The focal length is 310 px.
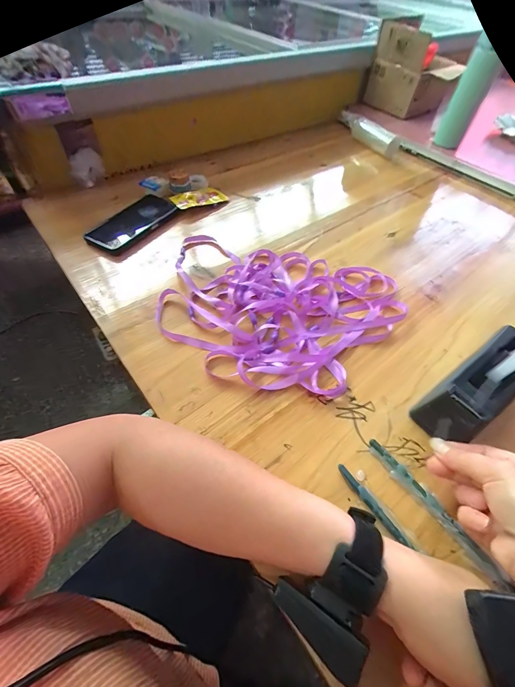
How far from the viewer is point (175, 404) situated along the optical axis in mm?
350

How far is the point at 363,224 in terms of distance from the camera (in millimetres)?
601

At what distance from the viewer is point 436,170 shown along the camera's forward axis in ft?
2.502

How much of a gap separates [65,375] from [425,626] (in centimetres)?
134.8

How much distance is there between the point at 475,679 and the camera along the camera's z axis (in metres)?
0.184

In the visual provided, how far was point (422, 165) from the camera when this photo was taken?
0.762 meters

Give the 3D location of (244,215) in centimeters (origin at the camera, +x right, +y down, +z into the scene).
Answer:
(-2.7, -26.9, 65.4)

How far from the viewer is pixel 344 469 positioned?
1.015 feet

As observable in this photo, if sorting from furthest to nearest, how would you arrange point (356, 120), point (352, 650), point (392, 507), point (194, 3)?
1. point (194, 3)
2. point (356, 120)
3. point (392, 507)
4. point (352, 650)

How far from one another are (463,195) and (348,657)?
0.829 m

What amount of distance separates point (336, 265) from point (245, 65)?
615 mm

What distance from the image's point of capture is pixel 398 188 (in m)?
0.708

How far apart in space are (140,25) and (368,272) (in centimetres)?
134.5

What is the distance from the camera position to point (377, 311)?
17.63 inches

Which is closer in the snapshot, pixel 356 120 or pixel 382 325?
pixel 382 325

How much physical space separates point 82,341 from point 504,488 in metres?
1.418

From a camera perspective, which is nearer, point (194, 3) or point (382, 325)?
point (382, 325)

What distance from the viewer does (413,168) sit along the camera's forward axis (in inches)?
29.69

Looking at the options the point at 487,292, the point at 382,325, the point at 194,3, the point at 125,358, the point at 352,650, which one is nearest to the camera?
the point at 352,650

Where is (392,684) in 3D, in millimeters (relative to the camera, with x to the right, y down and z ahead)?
(99, 250, 229)

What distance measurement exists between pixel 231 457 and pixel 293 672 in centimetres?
84.0

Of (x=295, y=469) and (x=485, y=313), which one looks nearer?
(x=295, y=469)

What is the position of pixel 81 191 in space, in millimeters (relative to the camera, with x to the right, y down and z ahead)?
(-359, -310, 634)
